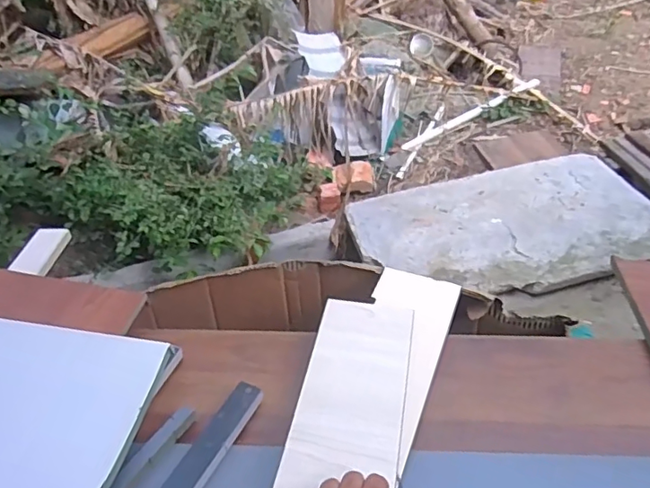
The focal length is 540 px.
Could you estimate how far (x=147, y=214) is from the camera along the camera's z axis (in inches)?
63.12

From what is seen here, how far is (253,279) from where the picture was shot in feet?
2.91

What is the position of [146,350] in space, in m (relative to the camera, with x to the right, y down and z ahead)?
(-0.279, 0.166, 0.859)

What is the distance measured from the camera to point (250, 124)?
2055 millimetres

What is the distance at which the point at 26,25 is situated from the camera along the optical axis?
223.4cm

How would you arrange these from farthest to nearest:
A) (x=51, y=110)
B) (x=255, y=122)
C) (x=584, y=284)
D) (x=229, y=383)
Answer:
(x=255, y=122)
(x=51, y=110)
(x=584, y=284)
(x=229, y=383)

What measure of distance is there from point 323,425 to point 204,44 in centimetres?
232.5

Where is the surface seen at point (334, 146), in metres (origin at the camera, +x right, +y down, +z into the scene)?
(0.038, -0.381, 2.096)

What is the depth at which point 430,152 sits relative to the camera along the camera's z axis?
222.3cm

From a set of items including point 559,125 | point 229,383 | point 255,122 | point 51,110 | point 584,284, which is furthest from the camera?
point 559,125

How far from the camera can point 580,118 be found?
2348 millimetres

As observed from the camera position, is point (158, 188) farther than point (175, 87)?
No

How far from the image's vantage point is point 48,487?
0.77 metres

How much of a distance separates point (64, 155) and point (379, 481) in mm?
1989

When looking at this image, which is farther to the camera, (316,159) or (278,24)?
(278,24)

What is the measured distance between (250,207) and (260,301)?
956 mm

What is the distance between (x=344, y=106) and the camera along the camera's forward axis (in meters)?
2.12

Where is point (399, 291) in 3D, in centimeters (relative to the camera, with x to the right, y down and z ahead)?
(10.8, 6.9, 77.8)

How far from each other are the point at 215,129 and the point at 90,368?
4.010 feet

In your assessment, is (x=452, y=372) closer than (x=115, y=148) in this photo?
Yes

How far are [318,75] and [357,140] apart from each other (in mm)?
295

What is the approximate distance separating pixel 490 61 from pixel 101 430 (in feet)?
7.95

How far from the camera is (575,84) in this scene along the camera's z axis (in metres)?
2.59
